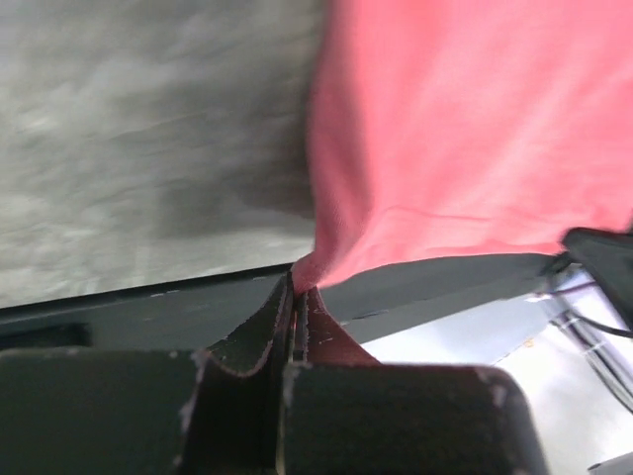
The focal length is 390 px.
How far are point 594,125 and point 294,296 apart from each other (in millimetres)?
173

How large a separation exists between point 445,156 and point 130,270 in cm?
13.6

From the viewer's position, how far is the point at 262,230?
0.163 metres

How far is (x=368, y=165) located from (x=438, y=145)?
3.5cm

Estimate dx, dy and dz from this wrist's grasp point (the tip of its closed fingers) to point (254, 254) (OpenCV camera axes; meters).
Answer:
(-0.021, -0.011, 0.025)

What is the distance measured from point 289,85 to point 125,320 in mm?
123

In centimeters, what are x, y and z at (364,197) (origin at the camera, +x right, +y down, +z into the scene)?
(1.9, -1.7, 15.1)

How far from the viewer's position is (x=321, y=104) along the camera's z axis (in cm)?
12.3

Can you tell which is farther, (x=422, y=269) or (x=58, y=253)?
(x=422, y=269)

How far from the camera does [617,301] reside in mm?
235

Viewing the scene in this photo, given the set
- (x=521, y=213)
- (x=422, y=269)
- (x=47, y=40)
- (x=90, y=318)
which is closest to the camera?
(x=47, y=40)

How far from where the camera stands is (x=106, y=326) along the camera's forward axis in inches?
6.54

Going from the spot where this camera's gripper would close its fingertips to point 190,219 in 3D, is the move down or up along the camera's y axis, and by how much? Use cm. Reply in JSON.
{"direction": "up", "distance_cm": 2.5}

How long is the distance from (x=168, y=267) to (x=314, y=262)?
6.2 cm

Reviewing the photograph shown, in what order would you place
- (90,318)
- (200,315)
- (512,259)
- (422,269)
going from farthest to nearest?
(512,259)
(422,269)
(200,315)
(90,318)

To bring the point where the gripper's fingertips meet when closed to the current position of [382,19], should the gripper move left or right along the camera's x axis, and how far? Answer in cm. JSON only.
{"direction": "right", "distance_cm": 2.5}

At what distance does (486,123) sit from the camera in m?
0.158

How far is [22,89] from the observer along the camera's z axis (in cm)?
8.7

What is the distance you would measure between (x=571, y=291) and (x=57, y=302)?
54.9cm

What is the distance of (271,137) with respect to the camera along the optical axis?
0.128 m

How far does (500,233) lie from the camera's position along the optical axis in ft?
0.760

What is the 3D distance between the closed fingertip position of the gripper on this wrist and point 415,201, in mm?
69

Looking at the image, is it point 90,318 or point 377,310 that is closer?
point 90,318

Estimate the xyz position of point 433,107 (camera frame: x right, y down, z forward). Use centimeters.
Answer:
(4.4, -4.9, 14.2)

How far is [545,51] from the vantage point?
0.140m

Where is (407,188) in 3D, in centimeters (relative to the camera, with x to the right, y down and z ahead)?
(4.1, -2.3, 17.0)
